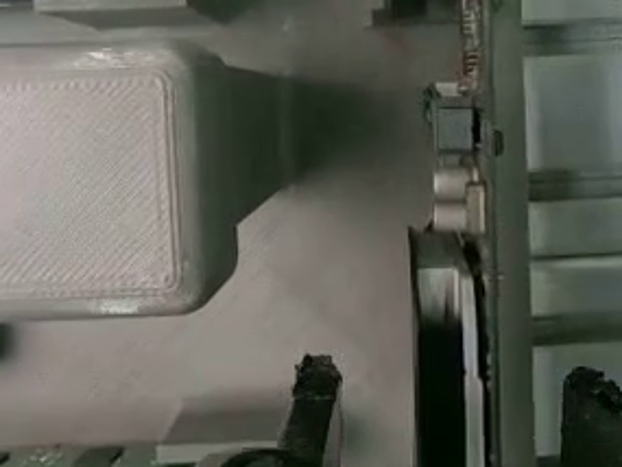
How far from the camera would you say the spot at [315, 129] is, in m?
0.227m.
How far from the camera would you say the spot at [561, 169] is, in m?
0.228m.
How far from the camera would you say the spot at [581, 99] is, in m?
0.225m.
How far from the camera would you say the spot at [431, 435] is, in m?
0.159m.
How far from the camera would you say the spot at [585, 125] is, in m?
0.226m.
